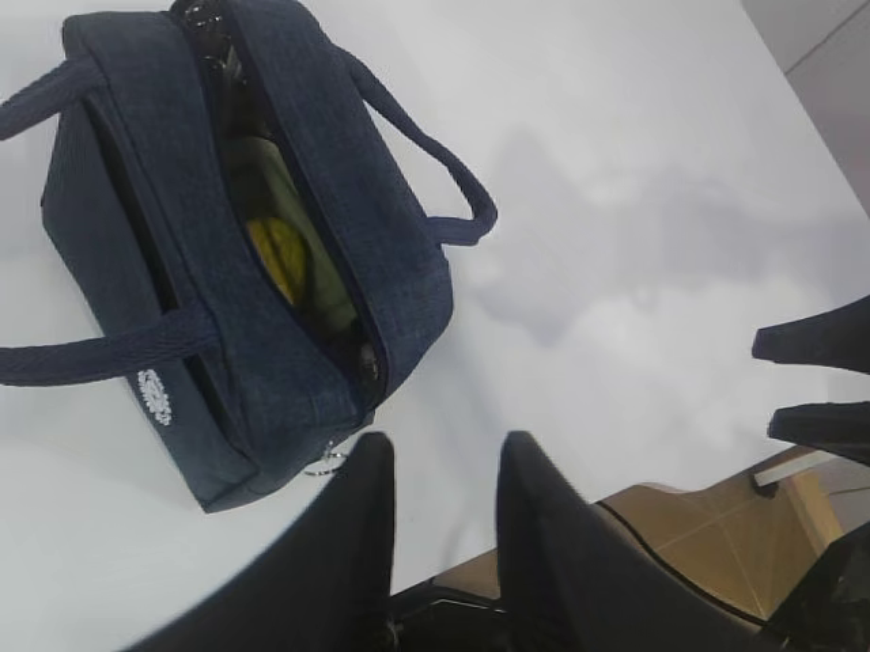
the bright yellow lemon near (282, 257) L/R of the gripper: left
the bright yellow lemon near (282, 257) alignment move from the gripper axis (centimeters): left by 8.7, down by 3.0
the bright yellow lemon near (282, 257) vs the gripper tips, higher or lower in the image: higher
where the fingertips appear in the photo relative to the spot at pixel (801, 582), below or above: above
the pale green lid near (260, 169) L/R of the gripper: left
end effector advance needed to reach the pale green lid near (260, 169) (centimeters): 29.3
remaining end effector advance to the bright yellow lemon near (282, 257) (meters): 0.245
